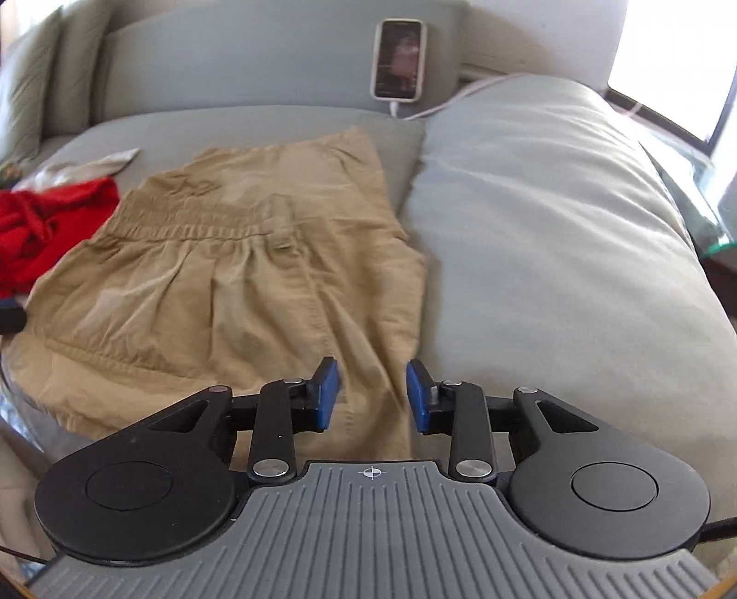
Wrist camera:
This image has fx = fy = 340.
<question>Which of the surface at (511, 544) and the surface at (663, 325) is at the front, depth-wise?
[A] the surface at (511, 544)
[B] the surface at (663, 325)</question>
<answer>A</answer>
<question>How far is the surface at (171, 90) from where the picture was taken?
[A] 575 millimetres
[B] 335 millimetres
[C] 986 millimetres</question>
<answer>A</answer>
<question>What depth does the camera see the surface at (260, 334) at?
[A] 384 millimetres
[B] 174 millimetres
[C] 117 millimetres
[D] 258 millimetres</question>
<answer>B</answer>
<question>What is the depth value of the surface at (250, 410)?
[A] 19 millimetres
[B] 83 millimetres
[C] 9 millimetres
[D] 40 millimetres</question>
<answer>B</answer>
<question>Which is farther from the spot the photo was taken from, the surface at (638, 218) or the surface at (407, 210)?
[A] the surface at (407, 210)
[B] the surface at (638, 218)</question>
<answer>A</answer>
